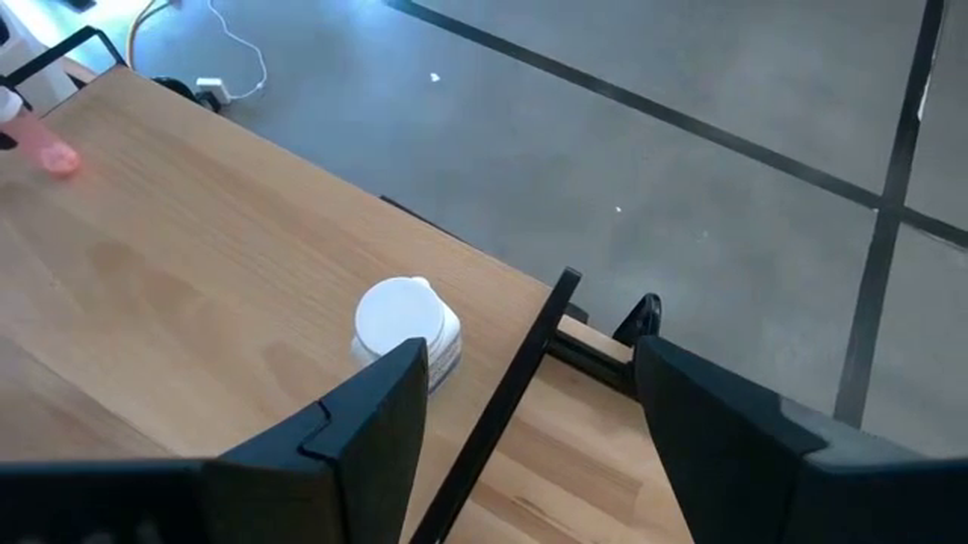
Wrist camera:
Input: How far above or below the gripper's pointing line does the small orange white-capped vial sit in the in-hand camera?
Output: Nudge it 23 millimeters up.
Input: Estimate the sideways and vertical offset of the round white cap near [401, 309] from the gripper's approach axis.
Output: Go 52 millimeters left and 37 millimeters down.
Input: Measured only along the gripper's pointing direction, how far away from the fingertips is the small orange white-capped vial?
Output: About 235 millimeters.
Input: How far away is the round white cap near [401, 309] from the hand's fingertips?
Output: Around 124 millimeters, I'd say.
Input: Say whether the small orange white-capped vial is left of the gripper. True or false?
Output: True.
